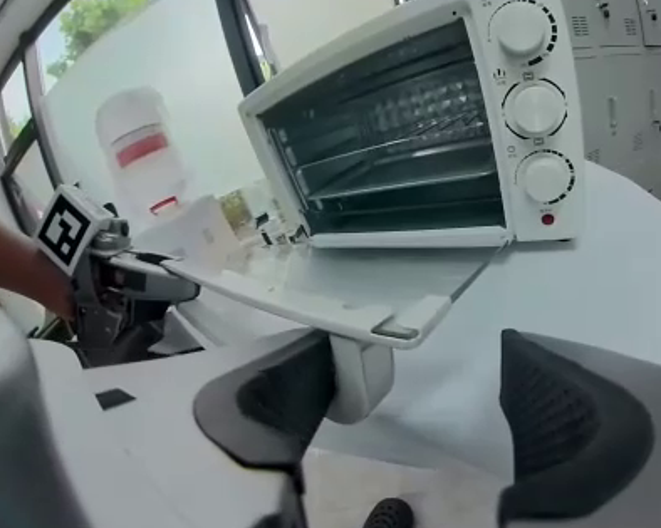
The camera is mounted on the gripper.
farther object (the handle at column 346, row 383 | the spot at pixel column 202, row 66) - the spot at pixel column 202, row 66
